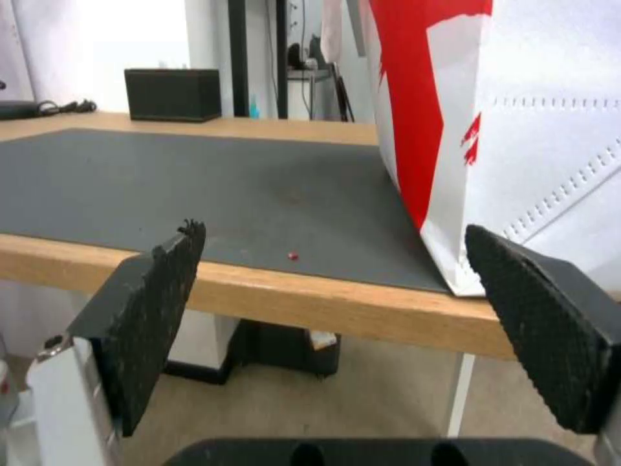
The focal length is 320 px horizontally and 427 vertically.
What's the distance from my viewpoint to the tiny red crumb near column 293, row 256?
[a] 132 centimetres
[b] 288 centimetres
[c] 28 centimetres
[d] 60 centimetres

c

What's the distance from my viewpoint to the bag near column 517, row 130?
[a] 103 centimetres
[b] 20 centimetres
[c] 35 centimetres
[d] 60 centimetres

b

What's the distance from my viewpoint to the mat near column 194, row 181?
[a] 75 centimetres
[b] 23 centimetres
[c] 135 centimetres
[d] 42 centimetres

d

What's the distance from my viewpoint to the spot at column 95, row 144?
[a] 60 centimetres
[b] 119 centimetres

a

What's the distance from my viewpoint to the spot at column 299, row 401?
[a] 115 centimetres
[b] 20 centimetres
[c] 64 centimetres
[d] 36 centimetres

a

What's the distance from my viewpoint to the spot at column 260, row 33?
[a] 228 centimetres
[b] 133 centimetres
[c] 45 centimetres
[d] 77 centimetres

b

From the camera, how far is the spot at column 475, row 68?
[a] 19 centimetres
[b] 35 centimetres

a

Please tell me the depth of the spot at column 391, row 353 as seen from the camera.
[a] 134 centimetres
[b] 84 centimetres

a

